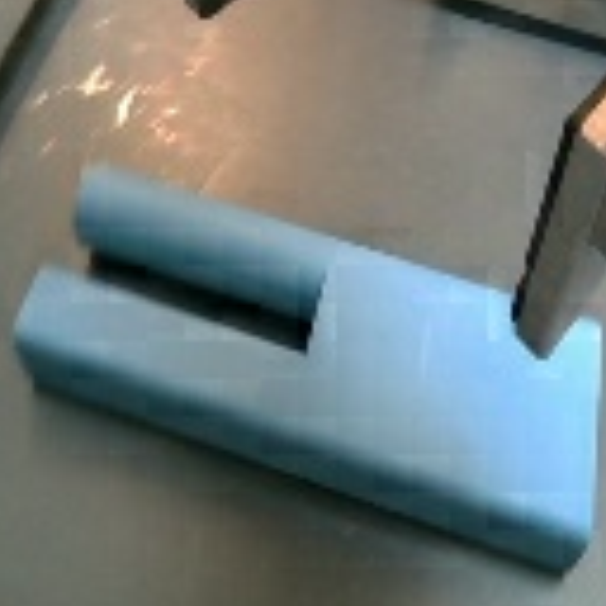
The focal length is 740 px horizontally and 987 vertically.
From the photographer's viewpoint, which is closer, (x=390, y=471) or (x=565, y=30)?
(x=390, y=471)

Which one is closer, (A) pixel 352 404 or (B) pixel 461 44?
(A) pixel 352 404

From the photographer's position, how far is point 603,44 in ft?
0.883

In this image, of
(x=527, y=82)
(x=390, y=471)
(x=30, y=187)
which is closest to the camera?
(x=390, y=471)

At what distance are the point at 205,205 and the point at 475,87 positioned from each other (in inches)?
4.31

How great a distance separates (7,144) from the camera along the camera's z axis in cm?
24.7

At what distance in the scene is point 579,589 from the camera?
0.188 metres

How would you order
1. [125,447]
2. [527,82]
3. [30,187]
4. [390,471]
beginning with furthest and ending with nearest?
1. [527,82]
2. [30,187]
3. [125,447]
4. [390,471]

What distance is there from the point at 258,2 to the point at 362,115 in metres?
0.058

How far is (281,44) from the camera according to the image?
27.1 centimetres

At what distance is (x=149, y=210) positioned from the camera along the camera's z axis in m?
0.213

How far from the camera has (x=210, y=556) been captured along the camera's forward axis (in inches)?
7.48

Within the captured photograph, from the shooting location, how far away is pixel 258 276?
0.208 metres

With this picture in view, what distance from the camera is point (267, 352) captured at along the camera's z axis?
19.3 cm

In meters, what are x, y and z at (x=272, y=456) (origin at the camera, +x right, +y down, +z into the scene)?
(-0.008, 0.029, 0.192)

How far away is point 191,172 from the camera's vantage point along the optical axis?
0.244 metres

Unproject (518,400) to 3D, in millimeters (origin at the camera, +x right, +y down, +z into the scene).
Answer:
(55, 18, 188)

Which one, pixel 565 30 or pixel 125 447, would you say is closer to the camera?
pixel 125 447

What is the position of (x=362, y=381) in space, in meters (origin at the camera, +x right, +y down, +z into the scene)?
(0.015, 0.015, 0.190)

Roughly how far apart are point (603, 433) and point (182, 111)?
6.12 inches

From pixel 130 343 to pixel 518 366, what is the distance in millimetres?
101

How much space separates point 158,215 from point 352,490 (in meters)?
0.080
